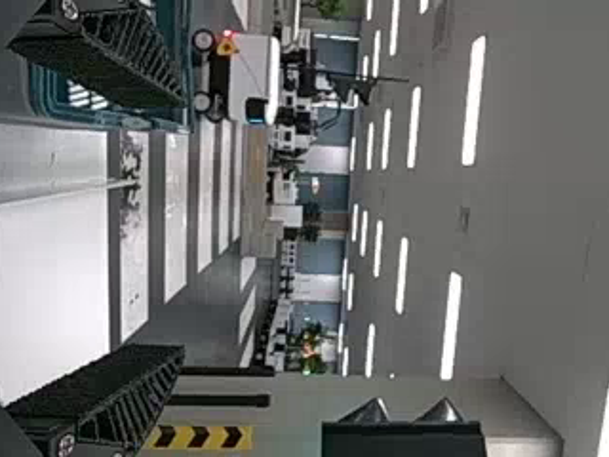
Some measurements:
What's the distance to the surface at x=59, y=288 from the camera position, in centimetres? 56.3 centimetres, roughly.
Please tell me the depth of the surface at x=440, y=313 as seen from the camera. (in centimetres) Around 473.7 centimetres.
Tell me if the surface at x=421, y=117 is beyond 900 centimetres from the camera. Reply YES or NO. NO.
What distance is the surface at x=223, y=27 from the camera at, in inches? 185.3 inches or so.
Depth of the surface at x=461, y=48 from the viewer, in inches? Looks like 179.3 inches.
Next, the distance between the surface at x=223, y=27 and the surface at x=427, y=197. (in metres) It's about 3.311 metres.
